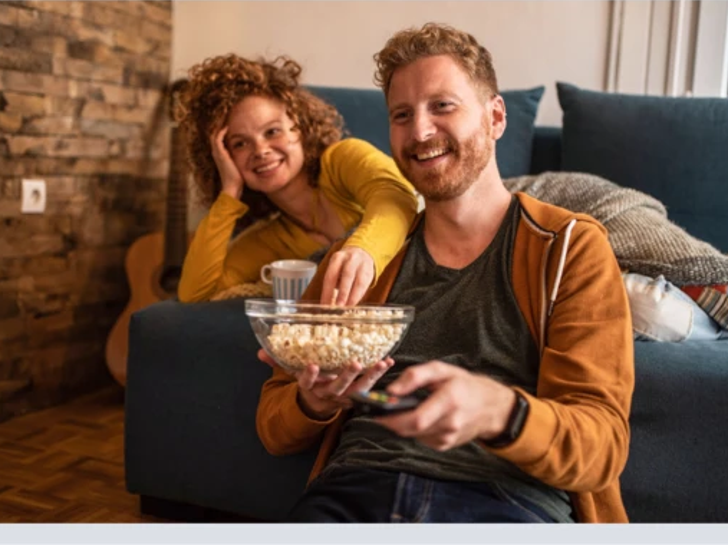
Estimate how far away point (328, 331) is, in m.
1.08
